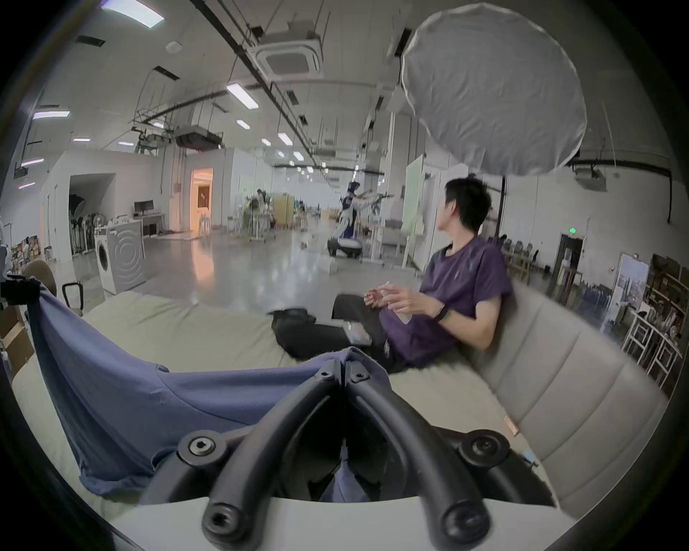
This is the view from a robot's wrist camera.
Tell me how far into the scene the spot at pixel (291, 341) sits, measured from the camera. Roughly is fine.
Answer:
63 cm
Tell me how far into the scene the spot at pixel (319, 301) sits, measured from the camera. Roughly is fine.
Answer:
218 cm
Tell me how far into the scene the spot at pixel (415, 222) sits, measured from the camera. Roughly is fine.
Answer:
347 cm
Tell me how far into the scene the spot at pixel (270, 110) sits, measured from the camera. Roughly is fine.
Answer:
484 cm
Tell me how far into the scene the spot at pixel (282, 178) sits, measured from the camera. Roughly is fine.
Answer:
644 cm
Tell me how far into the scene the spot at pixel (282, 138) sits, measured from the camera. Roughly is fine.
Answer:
605 cm
